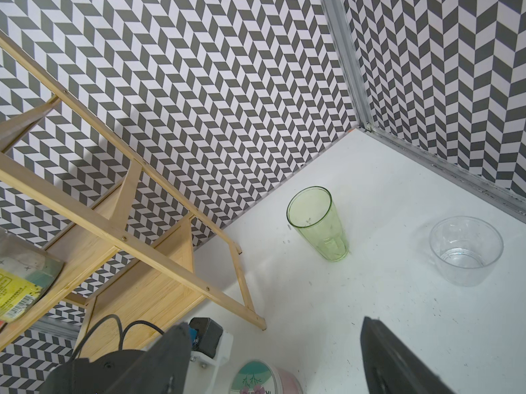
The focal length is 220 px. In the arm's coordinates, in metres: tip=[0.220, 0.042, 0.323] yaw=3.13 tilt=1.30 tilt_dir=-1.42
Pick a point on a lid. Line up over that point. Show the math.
Lid: pixel (254, 380)
Spot straight below the gripper: below the image
Error right in the image: about -0.149 m
Error up in the image: about 0.027 m
Image right, in the arm's axes = (cos(yaw), sin(yaw)) = (cos(3.13), sin(3.13)) = (-1.000, 0.012)
Image up, in the arm's axes = (-sin(yaw), cos(yaw)) = (-0.012, -1.000)
Move = error right * image right + error up * image up = -0.149 * (-1.000, 0.012) + 0.027 * (-0.012, -1.000) = (0.149, -0.029) m
New position = tip + move = (0.220, 0.042) + (0.149, -0.029) = (0.369, 0.013) m
Length of the move = sqrt(0.149^2 + (-0.029)^2) = 0.152 m
Lined up before the move (within 0.02 m)? 0.152 >= 0.02, so no
